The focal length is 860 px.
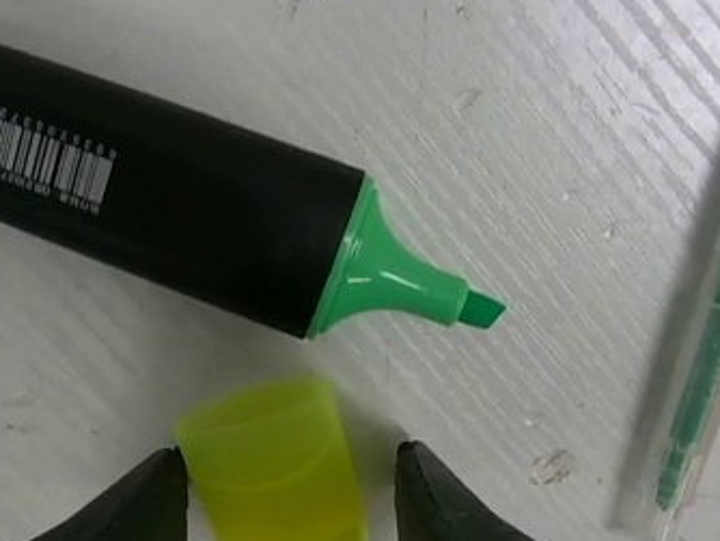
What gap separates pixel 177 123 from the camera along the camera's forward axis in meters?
0.124

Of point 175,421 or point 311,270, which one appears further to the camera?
point 175,421

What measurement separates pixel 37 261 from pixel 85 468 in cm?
3.8

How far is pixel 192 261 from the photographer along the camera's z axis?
0.412ft

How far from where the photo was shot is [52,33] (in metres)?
0.132

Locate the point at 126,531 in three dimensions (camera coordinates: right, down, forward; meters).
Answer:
(-0.029, 0.032, 0.100)

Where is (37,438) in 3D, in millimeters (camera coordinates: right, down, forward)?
(-57, 30, 146)

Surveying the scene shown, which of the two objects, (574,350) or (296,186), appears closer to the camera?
(296,186)

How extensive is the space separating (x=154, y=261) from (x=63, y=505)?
5.4 centimetres

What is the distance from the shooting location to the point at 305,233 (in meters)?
0.124

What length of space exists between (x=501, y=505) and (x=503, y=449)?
0.036 feet

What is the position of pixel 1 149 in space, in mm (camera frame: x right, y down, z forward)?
(-52, -17, 123)

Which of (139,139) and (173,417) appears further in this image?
(173,417)

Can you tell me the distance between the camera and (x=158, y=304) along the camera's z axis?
141mm

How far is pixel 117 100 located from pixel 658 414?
103mm

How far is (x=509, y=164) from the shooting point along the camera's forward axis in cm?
13.9

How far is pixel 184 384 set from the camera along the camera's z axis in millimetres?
145

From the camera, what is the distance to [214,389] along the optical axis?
0.476ft

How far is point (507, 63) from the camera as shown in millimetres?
136

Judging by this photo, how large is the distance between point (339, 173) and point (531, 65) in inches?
1.39
